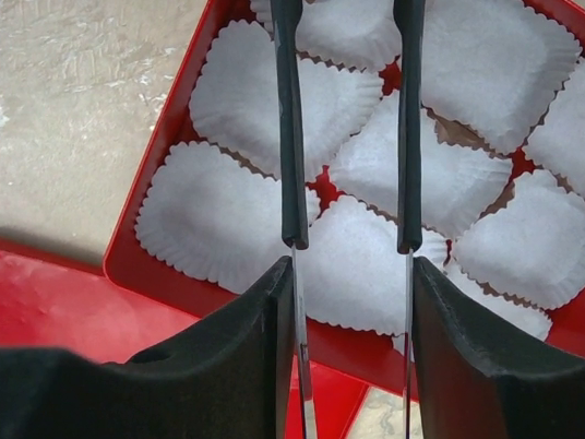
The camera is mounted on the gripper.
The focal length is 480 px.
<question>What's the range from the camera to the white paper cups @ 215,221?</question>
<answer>Approx. 0.274 meters</answer>
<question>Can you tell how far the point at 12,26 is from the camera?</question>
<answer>Approx. 0.251 meters</answer>
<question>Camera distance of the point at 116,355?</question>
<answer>Approx. 0.304 meters</answer>
